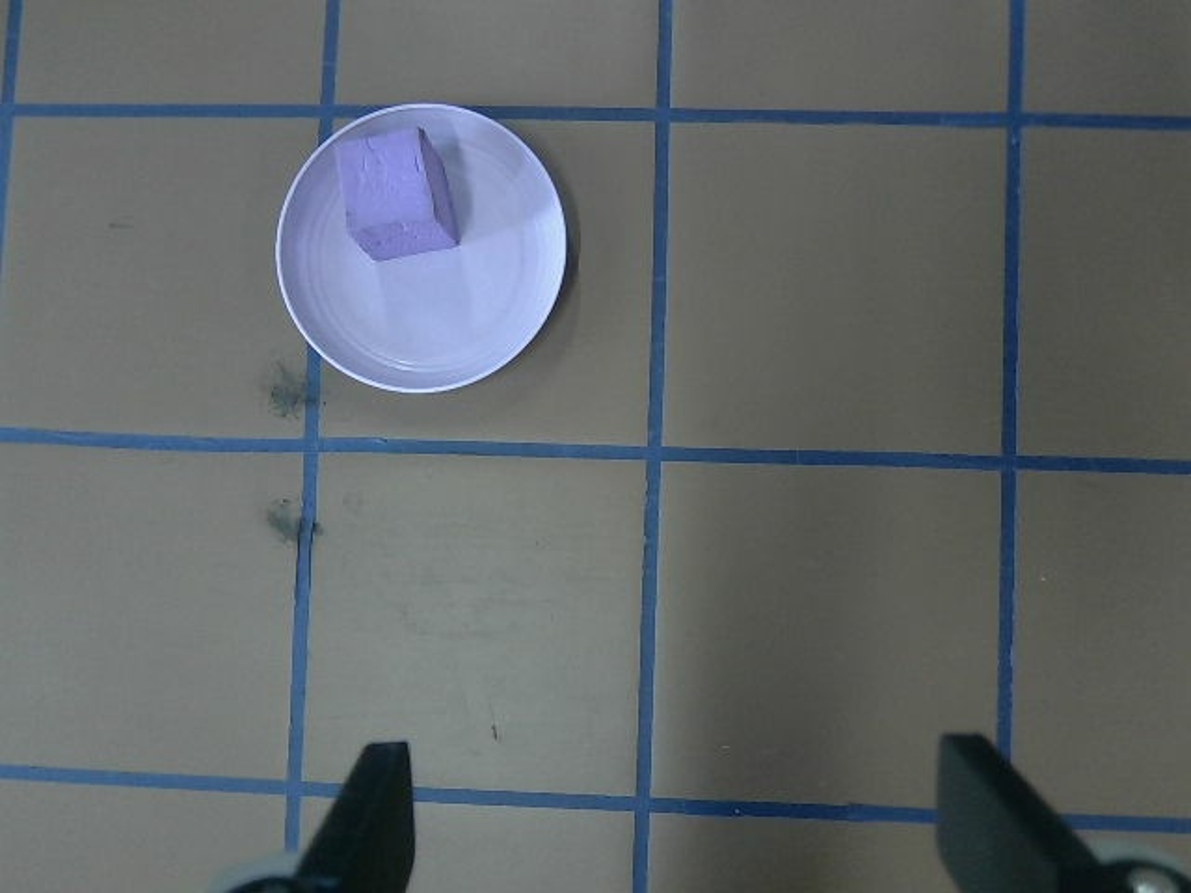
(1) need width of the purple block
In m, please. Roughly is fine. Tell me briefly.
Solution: roughly 0.07 m
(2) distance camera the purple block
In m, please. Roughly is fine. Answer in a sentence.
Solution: It's about 0.55 m away.
